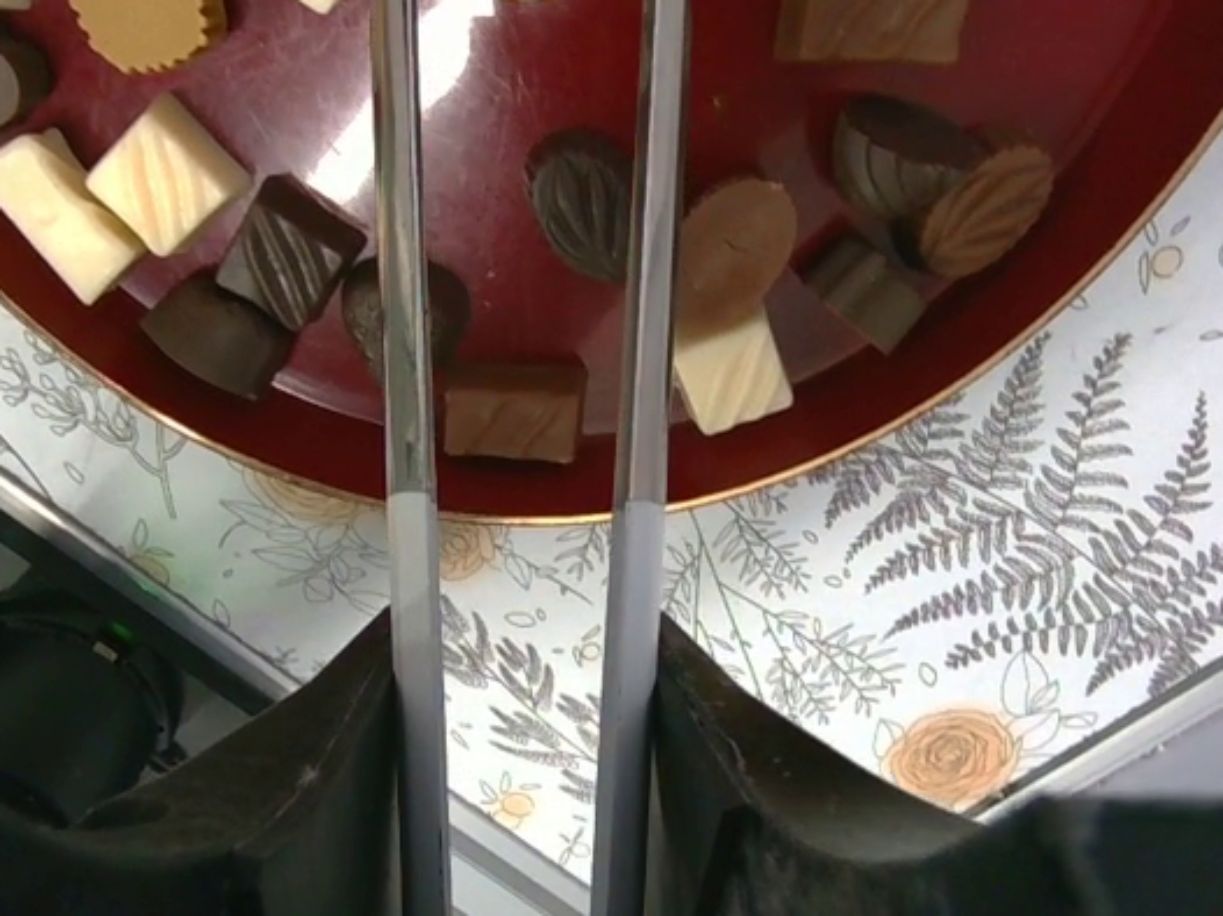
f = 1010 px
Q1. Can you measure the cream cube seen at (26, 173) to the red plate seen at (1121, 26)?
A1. 23.6 cm

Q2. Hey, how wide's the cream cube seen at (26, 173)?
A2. 1.6 cm

